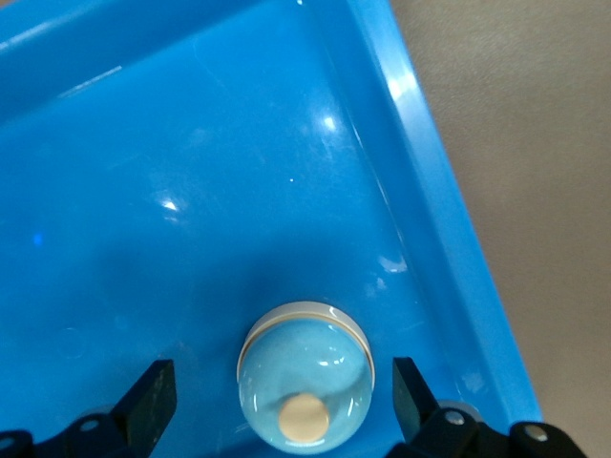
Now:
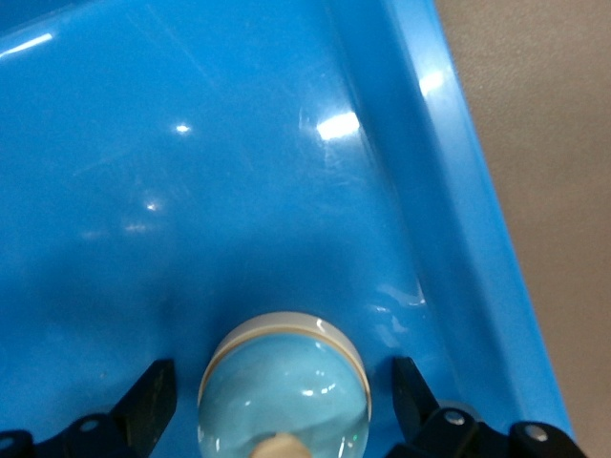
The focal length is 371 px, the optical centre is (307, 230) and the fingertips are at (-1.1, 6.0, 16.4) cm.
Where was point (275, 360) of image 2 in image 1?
[297, 339]
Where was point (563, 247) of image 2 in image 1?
[525, 230]
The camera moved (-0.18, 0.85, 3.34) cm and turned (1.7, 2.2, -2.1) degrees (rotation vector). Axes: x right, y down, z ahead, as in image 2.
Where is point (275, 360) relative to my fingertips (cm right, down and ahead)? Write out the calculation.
In image 1: (297, 339)
Lens distortion: small
With the camera's turn undone = (297, 339) rotated by (-1.7, -2.2, 2.1) degrees = (278, 351)
Parallax in y = 351 - 360 = -9 px, too small to triangulate
Depth ≈ 12.3 cm
Right of the camera = (x - centre x) · depth / focal length = (275 - 307) · 12.3 / 371 = -1.1 cm
Down from the camera = (y - centre y) · depth / focal length = (360 - 230) · 12.3 / 371 = 4.3 cm
From the fingertips = (right, down, depth) - fingertips = (-1.1, 4.3, 12.3) - (-1.1, 6.0, 16.4) = (0.0, -1.7, -4.1) cm
Would closing now pinch that exact spot? no
